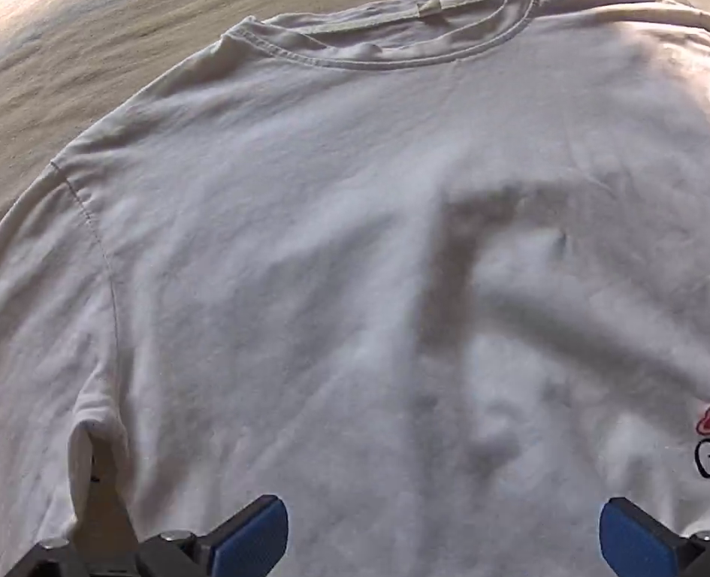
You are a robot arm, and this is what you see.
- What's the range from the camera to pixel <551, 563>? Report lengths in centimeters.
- Seen from the camera, pixel <551, 563> lies at a depth of 17.7 centimeters.
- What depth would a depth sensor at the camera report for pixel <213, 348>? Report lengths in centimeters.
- Pixel <213, 348> appears at a camera distance of 22.7 centimeters.
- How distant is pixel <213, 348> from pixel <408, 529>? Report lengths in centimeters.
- The 3D distance between pixel <408, 529> and pixel <213, 348> comes to 10.6 centimeters.
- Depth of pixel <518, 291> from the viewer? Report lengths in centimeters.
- The z-distance from the camera to pixel <518, 291> is 23.1 centimeters.
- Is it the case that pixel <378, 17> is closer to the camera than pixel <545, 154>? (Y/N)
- N
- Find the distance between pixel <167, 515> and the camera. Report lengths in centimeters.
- From where the picture was taken, pixel <167, 515> is about 19.3 centimeters away.
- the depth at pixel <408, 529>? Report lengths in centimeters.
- Measured from the camera, pixel <408, 529> is 18.9 centimeters away.
